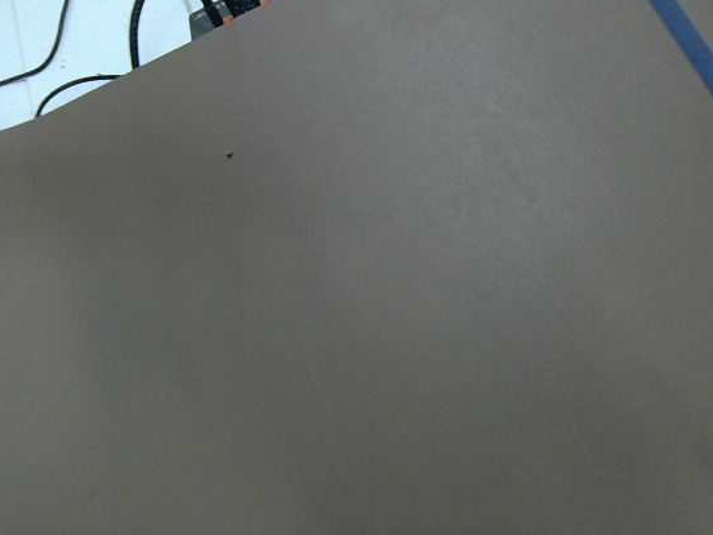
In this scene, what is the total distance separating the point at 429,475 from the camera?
0.238 meters

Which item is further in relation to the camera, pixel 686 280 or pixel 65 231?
pixel 65 231

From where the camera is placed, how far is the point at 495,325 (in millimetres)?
251

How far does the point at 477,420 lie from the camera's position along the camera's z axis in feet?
0.790

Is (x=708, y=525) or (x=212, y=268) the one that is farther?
(x=212, y=268)

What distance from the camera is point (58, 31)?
50.9 centimetres

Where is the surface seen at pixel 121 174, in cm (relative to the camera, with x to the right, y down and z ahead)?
(-12.6, -5.0, 31.9)

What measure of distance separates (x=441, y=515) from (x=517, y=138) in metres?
0.166

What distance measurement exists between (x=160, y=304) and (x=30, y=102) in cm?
31.3

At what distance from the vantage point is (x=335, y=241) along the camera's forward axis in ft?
0.916

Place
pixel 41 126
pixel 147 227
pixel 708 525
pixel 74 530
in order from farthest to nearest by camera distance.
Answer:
pixel 41 126 > pixel 147 227 > pixel 74 530 > pixel 708 525

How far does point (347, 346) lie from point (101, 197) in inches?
6.32

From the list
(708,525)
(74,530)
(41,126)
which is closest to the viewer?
(708,525)

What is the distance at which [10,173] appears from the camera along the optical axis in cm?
33.6

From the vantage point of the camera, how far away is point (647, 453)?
0.735 feet

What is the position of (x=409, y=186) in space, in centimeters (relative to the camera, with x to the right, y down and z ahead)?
(2.5, -3.8, 27.9)

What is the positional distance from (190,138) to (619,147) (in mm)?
210

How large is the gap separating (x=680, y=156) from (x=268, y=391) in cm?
20.3

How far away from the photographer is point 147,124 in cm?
32.5

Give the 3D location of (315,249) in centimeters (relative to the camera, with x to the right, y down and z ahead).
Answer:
(-1.9, -0.8, 28.0)

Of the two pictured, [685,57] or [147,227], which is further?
[147,227]

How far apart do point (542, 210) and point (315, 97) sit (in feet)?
0.418

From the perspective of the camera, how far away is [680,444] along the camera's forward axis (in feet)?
0.730
